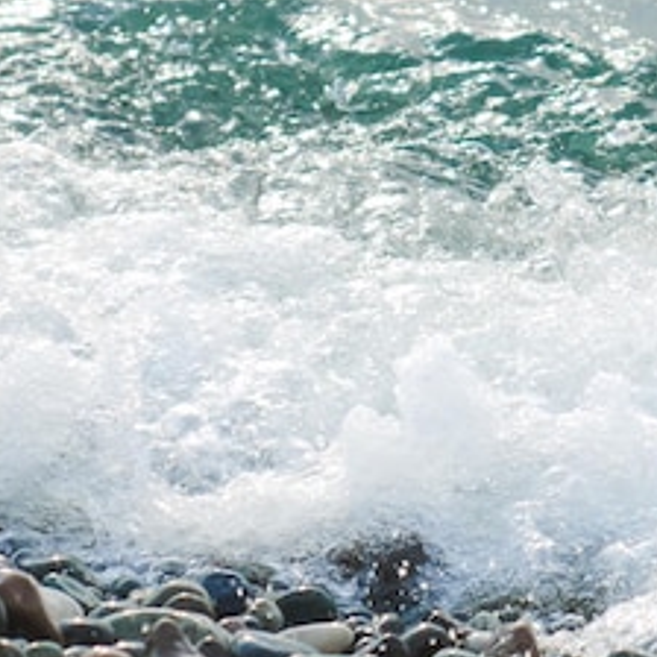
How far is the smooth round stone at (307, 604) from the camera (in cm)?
352.3
